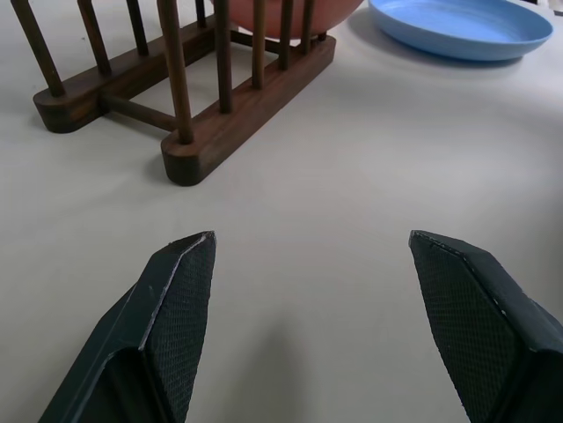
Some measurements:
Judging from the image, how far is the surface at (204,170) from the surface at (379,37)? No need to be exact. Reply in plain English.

The distance of the surface at (204,170) from the surface at (379,37) is about 0.28 m.

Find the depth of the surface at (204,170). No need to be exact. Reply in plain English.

The surface at (204,170) sits 0.18 m from the camera.

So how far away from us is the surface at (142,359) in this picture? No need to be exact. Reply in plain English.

Measured from the camera, the surface at (142,359) is 0.06 m away.

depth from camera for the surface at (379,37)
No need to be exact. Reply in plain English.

The camera sees the surface at (379,37) at a depth of 0.36 m.

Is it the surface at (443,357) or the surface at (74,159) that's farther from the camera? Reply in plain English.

Checking the surface at (443,357) against the surface at (74,159), the farther from the camera turns out to be the surface at (74,159).

